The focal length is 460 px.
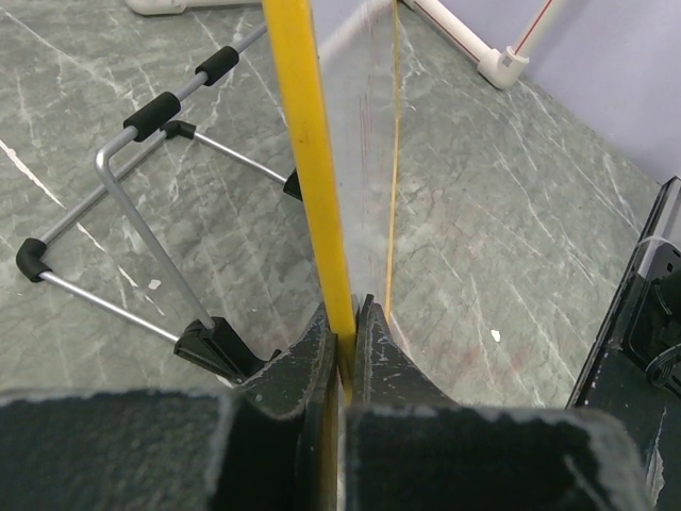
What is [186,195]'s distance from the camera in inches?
12.90

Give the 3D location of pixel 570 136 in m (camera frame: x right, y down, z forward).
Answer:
(0.302, -0.155, 0.580)

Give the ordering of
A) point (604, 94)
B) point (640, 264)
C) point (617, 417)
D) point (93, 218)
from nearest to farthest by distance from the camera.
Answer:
point (93, 218) < point (617, 417) < point (640, 264) < point (604, 94)

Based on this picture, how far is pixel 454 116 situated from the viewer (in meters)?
0.51

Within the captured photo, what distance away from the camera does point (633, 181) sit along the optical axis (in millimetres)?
573

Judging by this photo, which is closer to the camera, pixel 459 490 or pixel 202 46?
pixel 459 490

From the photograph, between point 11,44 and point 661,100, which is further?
point 661,100

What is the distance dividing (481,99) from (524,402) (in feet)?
1.24

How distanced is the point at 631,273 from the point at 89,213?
0.48m

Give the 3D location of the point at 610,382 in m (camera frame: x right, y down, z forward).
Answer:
(0.220, 0.104, 0.356)

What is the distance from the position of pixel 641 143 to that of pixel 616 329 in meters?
0.37

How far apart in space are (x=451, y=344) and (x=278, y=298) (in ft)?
0.42

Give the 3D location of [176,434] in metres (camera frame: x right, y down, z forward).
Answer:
(-0.012, 0.013, 0.033)

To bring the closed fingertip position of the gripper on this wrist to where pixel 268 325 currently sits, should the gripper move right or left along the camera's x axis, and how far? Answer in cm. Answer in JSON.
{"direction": "left", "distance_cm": 5.0}

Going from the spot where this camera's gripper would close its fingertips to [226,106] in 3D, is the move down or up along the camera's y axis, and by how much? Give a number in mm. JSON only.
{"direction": "up", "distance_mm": 142}

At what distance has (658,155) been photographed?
619 millimetres

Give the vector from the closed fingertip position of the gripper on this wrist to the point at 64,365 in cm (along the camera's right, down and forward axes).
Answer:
(-14.6, 3.8, 9.4)

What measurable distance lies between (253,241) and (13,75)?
0.677 feet

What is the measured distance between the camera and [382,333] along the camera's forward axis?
0.11 metres

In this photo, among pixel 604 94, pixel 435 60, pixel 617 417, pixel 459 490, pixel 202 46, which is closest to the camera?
pixel 459 490

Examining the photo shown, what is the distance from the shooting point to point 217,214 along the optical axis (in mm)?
327

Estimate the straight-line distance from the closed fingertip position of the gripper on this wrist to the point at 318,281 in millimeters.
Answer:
174

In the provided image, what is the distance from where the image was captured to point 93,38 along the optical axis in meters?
0.39

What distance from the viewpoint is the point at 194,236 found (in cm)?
31.1

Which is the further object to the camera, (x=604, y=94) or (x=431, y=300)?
(x=604, y=94)

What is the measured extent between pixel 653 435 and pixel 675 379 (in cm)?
6.9

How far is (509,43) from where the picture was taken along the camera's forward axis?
0.65 metres
